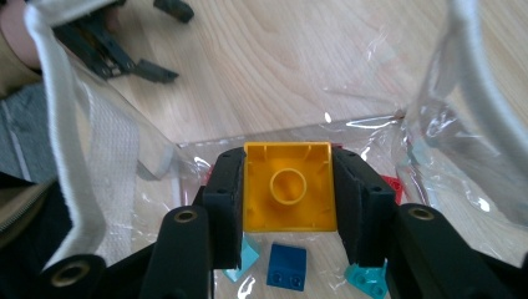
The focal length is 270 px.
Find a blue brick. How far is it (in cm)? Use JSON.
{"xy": [287, 269], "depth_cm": 22.5}
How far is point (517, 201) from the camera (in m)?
0.11
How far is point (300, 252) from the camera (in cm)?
23.9
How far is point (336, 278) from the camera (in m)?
0.25
